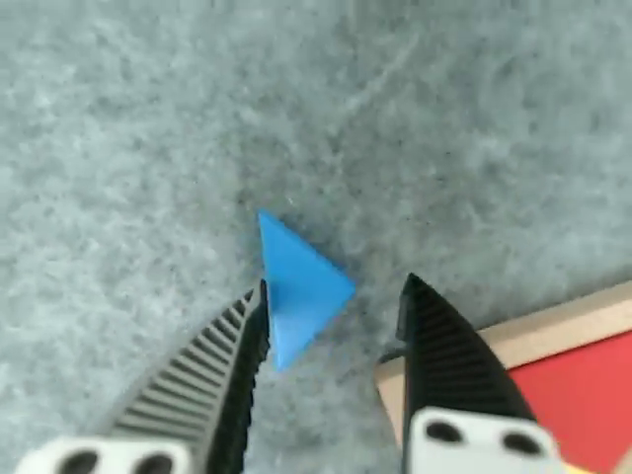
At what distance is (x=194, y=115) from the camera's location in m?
0.118

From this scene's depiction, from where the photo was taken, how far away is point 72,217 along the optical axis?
0.404 feet

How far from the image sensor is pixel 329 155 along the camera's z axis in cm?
12.2

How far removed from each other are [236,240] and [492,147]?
7.6cm

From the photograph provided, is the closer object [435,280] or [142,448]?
[142,448]

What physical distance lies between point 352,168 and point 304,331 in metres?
0.047

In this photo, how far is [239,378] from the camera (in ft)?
0.309

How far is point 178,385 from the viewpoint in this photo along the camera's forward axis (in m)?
0.087

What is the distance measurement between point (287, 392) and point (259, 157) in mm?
73

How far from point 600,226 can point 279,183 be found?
9.5 cm

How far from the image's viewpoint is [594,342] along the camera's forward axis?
0.419ft

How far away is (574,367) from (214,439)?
0.106 meters

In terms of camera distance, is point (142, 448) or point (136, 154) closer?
point (142, 448)

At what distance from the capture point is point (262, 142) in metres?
0.121

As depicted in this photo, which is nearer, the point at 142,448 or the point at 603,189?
the point at 142,448

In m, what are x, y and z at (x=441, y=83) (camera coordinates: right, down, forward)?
(0.036, -0.040, 0.120)

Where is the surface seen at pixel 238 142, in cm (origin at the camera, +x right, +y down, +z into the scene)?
(-1.8, -2.4, 12.1)

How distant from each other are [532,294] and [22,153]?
150 mm

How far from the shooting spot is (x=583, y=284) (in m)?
0.137

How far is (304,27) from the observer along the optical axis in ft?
0.376

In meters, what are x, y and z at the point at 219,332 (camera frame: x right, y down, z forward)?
(-0.019, 0.023, 0.102)
